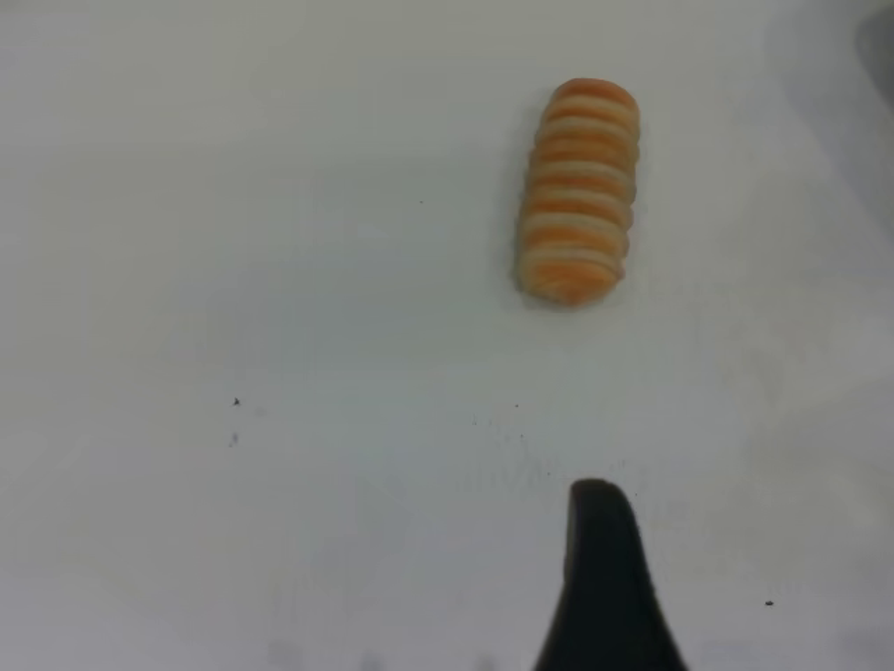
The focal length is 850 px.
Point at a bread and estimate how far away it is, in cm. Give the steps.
Position in the image: (580, 190)
Opposite edges: (562, 305), (594, 80)
Size in the image = √((594 - 562)² + (305 - 80)²) = 227 px
True size ≈ 13.3 cm
Depth = focal length · true size / size in the image = 850 · 13.3 / 227 = 49.8 cm
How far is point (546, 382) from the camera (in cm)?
48.0
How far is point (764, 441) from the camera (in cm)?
47.2
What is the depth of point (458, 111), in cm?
54.9
